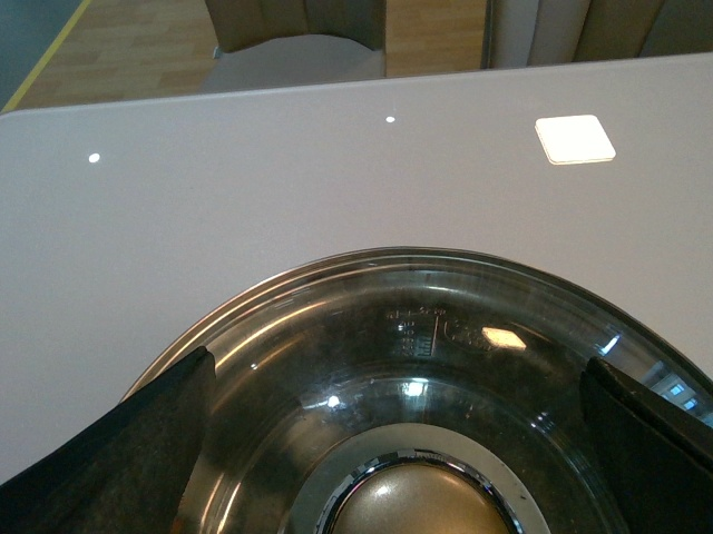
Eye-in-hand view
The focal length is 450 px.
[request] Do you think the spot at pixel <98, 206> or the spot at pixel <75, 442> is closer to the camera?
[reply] spot at pixel <75, 442>
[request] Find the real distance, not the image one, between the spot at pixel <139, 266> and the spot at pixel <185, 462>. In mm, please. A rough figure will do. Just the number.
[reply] 352
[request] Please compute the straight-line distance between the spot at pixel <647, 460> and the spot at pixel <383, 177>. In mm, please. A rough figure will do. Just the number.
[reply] 380
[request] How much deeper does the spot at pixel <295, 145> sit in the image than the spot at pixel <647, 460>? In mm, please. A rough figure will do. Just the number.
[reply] 400
